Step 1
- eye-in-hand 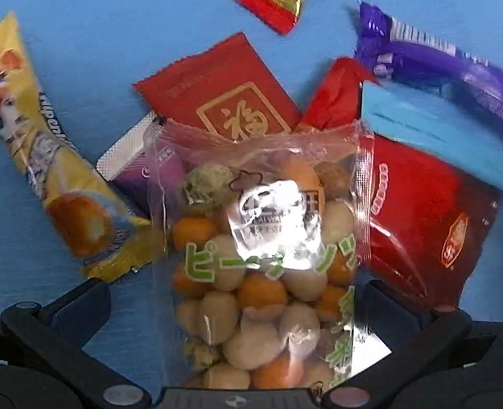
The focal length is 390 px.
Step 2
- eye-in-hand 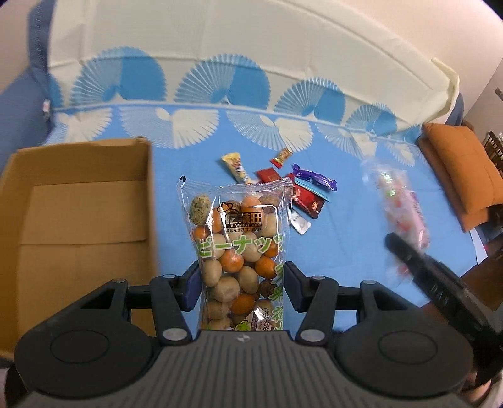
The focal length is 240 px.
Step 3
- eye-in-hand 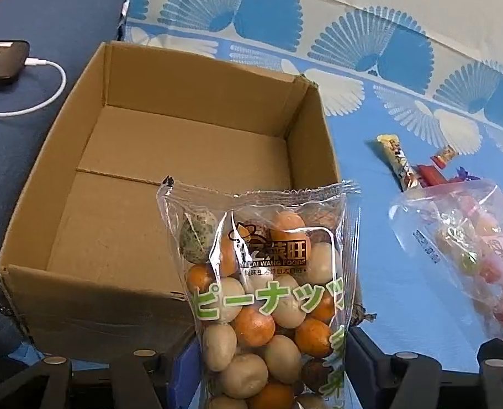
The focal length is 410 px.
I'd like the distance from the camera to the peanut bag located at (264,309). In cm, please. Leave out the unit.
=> 13.5
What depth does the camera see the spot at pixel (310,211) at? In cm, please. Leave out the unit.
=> 14.7
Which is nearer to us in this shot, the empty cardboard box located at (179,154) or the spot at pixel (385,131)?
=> empty cardboard box located at (179,154)
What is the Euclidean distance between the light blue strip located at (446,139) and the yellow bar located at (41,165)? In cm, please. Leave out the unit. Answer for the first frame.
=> 16.9
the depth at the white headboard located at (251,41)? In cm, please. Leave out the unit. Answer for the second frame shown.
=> 48.9
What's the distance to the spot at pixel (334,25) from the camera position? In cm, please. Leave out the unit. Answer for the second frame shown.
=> 47.9
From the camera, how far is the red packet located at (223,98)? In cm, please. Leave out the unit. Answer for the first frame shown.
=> 14.8
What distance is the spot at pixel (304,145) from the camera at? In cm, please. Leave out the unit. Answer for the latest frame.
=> 50.7
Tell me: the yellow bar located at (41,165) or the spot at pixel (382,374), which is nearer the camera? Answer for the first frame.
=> spot at pixel (382,374)
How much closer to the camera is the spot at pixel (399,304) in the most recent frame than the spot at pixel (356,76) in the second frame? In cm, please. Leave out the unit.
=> 15.5
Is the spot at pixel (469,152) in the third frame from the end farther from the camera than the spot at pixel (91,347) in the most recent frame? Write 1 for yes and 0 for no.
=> 0
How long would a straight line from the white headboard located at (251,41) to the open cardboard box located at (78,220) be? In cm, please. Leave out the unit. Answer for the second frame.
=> 56.9
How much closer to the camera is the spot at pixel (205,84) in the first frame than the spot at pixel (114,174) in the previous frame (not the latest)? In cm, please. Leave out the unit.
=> 22.9
